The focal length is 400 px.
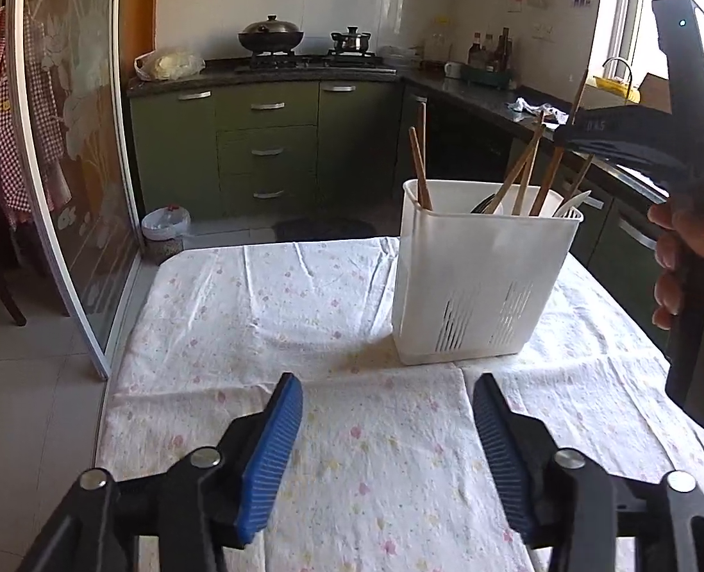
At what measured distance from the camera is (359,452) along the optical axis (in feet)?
0.942

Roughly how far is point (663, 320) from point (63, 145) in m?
1.380

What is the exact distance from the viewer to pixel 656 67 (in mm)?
1030

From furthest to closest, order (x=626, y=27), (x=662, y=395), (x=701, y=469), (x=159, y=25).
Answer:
1. (x=159, y=25)
2. (x=626, y=27)
3. (x=662, y=395)
4. (x=701, y=469)

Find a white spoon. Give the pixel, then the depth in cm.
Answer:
[573,202], 29.1 cm

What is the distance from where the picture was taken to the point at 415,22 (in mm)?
1991

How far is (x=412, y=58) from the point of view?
80.38 inches

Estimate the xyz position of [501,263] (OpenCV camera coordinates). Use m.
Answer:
(0.117, -0.018, 0.294)

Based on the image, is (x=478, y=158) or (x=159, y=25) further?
(x=159, y=25)

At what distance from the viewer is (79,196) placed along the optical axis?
1065 millimetres

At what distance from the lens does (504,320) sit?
0.338 metres

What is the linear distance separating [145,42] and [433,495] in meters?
2.310

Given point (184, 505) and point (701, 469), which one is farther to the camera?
point (701, 469)

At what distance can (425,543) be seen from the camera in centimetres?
22.6

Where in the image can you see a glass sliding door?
[63, 122]

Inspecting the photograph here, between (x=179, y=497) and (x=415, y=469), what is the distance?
0.244 m

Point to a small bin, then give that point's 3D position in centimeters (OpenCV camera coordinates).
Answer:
(166,225), at (-84.9, -27.2, 164.4)

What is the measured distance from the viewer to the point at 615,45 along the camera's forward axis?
3.749ft

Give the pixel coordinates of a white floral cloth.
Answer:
(326, 315)

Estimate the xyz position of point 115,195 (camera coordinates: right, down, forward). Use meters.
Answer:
(-1.016, -0.381, 1.438)

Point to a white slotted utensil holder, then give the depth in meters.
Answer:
(480, 276), 0.302 meters

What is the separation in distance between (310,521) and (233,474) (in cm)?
19.8
